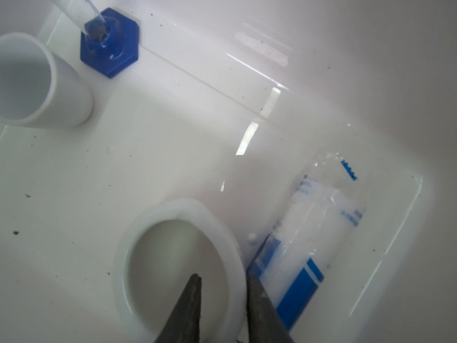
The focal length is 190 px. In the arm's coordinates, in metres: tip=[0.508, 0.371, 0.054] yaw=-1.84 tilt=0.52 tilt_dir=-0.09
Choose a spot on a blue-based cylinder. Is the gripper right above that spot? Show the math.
Blue-based cylinder: at (110, 44)
Where the gripper would land: (224, 257)
Error right in the picture ≈ -0.071 m
Error up in the picture ≈ 0.130 m
Picture right, in the arm's axes = (cos(yaw), sin(yaw)) = (cos(-1.84), sin(-1.84)) = (-0.266, -0.964)
Picture up, in the arm's axes = (-sin(yaw), cos(yaw)) = (0.964, -0.266)
Move = error right × picture right + error up × picture up = -0.071 × (-0.266, -0.964) + 0.130 × (0.964, -0.266) = (0.144, 0.034) m
Target = tip + move = (0.508, 0.371) + (0.144, 0.034) = (0.652, 0.405) m
Length of the move = √(0.144² + 0.034²) = 0.148 m
Lined up (within 0.02 m)? 0.148 ≥ 0.02, so no
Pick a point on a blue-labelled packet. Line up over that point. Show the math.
Blue-labelled packet: at (310, 237)
Where the gripper would land: (224, 257)
Error right in the picture ≈ 0.047 m
Error up in the picture ≈ 0.019 m
Picture right, in the arm's axes = (cos(yaw), sin(yaw)) = (cos(-1.84), sin(-1.84)) = (-0.266, -0.964)
Picture up, in the arm's axes = (-sin(yaw), cos(yaw)) = (0.964, -0.266)
Move = error right × picture right + error up × picture up = 0.047 × (-0.266, -0.964) + 0.019 × (0.964, -0.266) = (0.006, -0.050) m
Target = tip + move = (0.508, 0.371) + (0.006, -0.050) = (0.514, 0.321) m
Length of the move = √(0.006² + (-0.050)²) = 0.050 m
Lined up before moving (within 0.02 m)? 0.050 ≥ 0.02, so no
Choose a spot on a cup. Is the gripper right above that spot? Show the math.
Cup: at (19, 80)
Where the gripper would land: (224, 257)
Error right in the picture ≈ -0.114 m
Error up in the picture ≈ 0.101 m
Picture right, in the arm's axes = (cos(yaw), sin(yaw)) = (cos(-1.84), sin(-1.84)) = (-0.266, -0.964)
Picture up, in the arm's axes = (-sin(yaw), cos(yaw)) = (0.964, -0.266)
Move = error right × picture right + error up × picture up = -0.114 × (-0.266, -0.964) + 0.101 × (0.964, -0.266) = (0.128, 0.083) m
Target = tip + move = (0.508, 0.371) + (0.128, 0.083) = (0.636, 0.454) m
Length of the move = √(0.128² + 0.083²) = 0.153 m
Lined up (within 0.02 m)? 0.153 ≥ 0.02, so no
